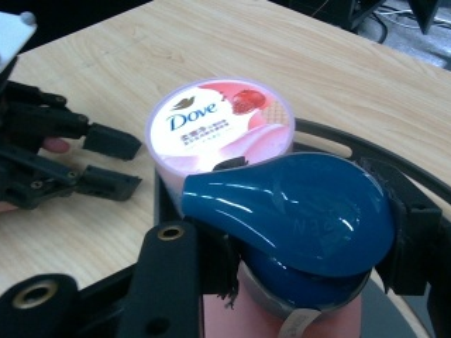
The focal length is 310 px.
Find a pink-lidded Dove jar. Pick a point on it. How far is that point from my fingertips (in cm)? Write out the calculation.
Where the fingertips would meet: at (295, 186), depth ≈ 11.2 cm
Pink-lidded Dove jar: at (223, 120), depth ≈ 19.9 cm
Forward = object depth - fingertip depth = 19.9 - 11.2 = 8.7 cm
Right of the fingertips ≈ -4.0 cm
Down from the fingertips ≈ -3.8 cm
Total distance = √(forward² + right² + down²) = √(8.7² + (-4.0)² + (-3.8)²) = 10.3 cm
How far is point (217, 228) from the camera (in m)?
0.079
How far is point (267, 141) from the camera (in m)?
0.189
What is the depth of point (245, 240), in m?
0.076
